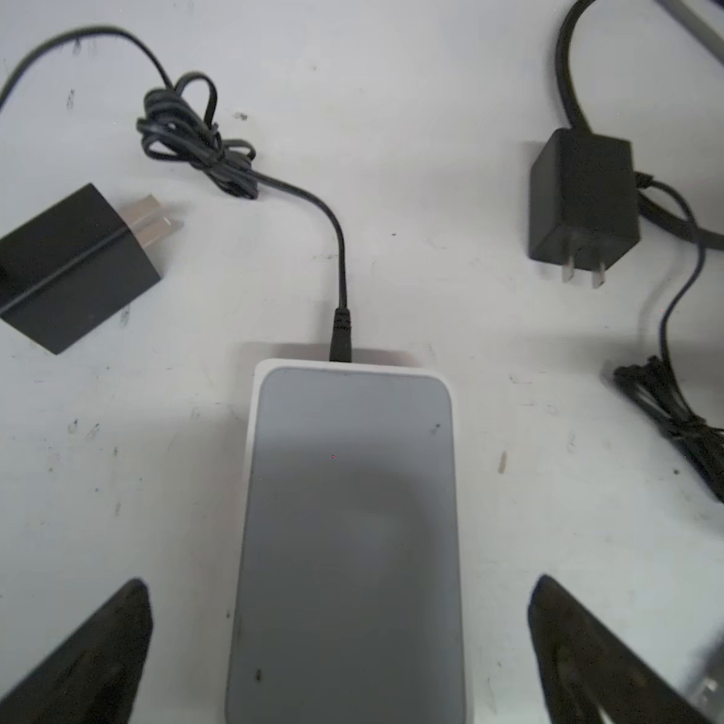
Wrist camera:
<question>With the gripper at the image centre, which of its sides is less likely to bump the thin black power lead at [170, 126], left or right?</question>
<answer>Right.</answer>
<question>As a diptych made by cutting this image in two, which panel omits the thin black power lead, right or left?</question>
<answer>Right.</answer>
